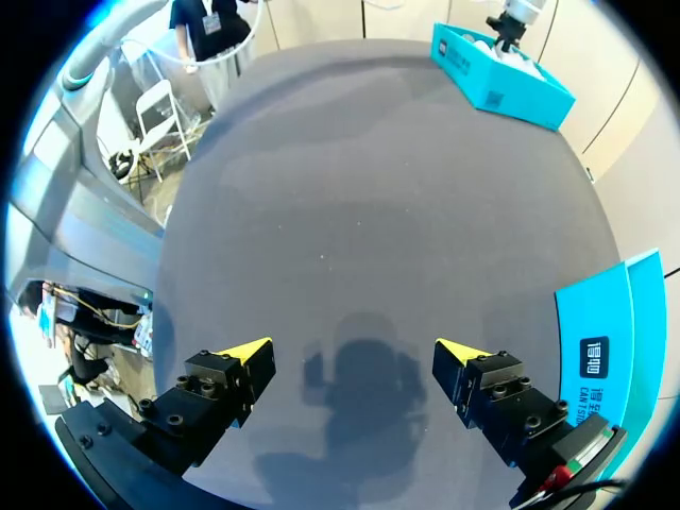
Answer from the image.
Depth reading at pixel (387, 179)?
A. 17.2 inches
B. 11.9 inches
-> B.
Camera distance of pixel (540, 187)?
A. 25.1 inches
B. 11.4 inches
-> B.
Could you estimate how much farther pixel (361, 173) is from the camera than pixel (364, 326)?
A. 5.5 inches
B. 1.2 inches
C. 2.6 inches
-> C.
